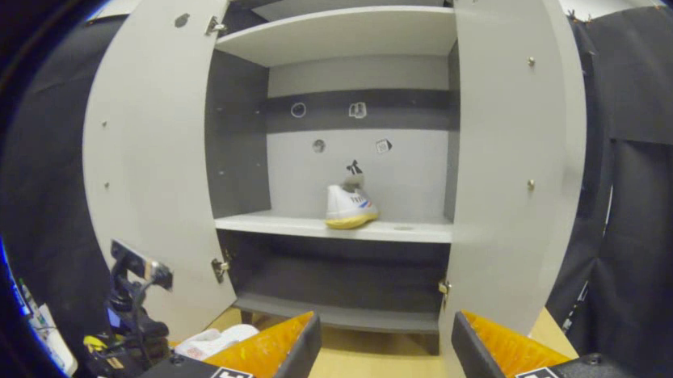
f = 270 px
1. Please compare the shelved shoe at x=349, y=207 and the point at x=256, y=298 and say which is nearer to the camera.
the shelved shoe at x=349, y=207
2. Please compare the point at x=259, y=228 and the point at x=359, y=118 and say which is nearer to the camera.
the point at x=259, y=228
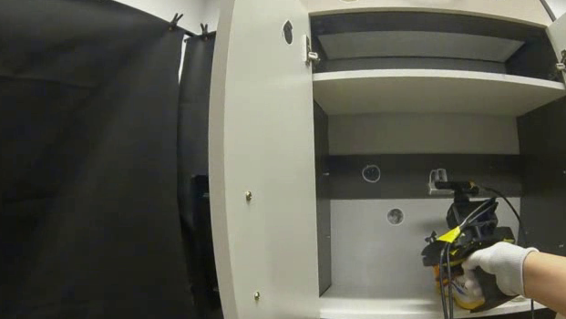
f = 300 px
3. Please compare the grey two-door shoe cabinet at x=263, y=177 and the point at x=518, y=104 and say which is nearer to the camera.
the grey two-door shoe cabinet at x=263, y=177
4. Please compare the point at x=376, y=142 and the point at x=214, y=191 and say which is nearer to the camera.
the point at x=214, y=191
